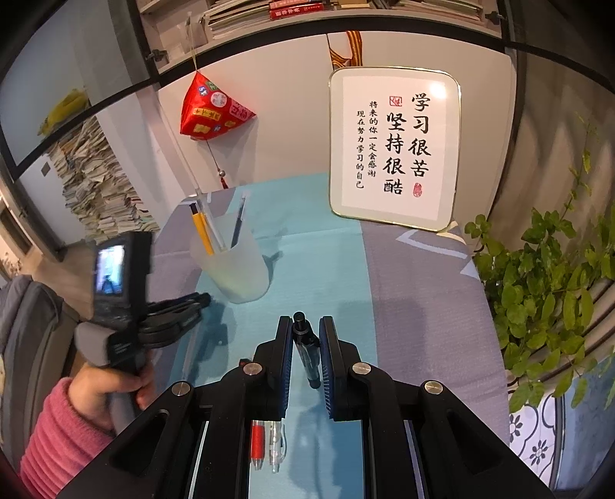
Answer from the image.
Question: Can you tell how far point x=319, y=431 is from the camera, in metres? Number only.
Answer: 0.185

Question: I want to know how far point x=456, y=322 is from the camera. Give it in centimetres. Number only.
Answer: 22.6

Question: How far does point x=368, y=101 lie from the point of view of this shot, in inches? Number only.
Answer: 10.7

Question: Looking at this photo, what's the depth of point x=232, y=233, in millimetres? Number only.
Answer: 278

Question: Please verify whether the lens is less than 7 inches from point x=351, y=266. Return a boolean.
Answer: false

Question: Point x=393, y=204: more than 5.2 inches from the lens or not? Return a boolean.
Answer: true

